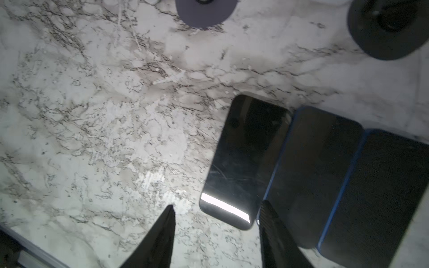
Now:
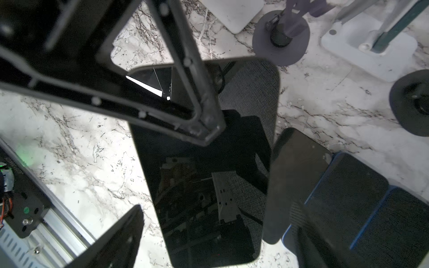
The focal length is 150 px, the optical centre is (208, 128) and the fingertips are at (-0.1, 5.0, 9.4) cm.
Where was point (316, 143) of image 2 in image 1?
[271, 105]
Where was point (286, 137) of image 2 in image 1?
[237, 108]
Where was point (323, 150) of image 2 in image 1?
[281, 111]
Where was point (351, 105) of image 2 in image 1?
[304, 47]
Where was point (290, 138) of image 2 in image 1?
[242, 107]
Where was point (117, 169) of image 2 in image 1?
[73, 193]
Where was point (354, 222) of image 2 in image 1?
[331, 183]
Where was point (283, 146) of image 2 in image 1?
[236, 120]
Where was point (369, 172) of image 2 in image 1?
[338, 120]
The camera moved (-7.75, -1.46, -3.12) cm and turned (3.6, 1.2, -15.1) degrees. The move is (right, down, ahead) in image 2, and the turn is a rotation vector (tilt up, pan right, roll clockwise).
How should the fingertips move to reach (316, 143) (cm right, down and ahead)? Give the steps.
Match in image 1: (271, 105)
Lens distortion: small
Without the rotation = (271, 105) rotated by (-3.6, -1.2, 15.1) degrees = (270, 131)
Disparity in x = 270 − 316 = -46 px
Pixels from centre = 270 − 208 = 62 px
Depth = (focal length × move right − pixels from centre × move ahead) ÷ disparity = (150 × (-7.75) − 62 × (-3.12)) ÷ (-46) = (-1162.5 − (-193.44)) ÷ (-46) = -969.06 ÷ (-46) = 21.1 cm
Right of the camera ≈ 15.1 cm
Down from the camera ≈ 2.0 cm
From the fingertips = (right, down, depth) − fingertips = (15.1, 2.0, 21.1) − (-0.1, 5.0, 9.4) = (15.2, -3.0, 11.7) cm
Between the fingers? no
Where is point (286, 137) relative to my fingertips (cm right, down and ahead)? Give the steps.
Match in image 1: (237, 108)
Lens distortion: small
Without the rotation = (237, 108) rotated by (-3.6, -1.2, 15.1) degrees = (237, 125)
Disparity in x = 237 − 286 = -49 px
Pixels from centre = 237 − 208 = 29 px
Depth = (focal length × move right − pixels from centre × move ahead) ÷ disparity = (150 × (-7.75) − 29 × (-3.12)) ÷ (-49) = (-1162.5 − (-90.48)) ÷ (-49) = -1072.02 ÷ (-49) = 21.9 cm
Right of the camera ≈ 11.3 cm
Down from the camera ≈ 1.1 cm
From the fingertips = (right, down, depth) − fingertips = (11.3, 1.1, 21.9) − (-0.1, 5.0, 9.4) = (11.4, -3.9, 12.5) cm
Between the fingers? no
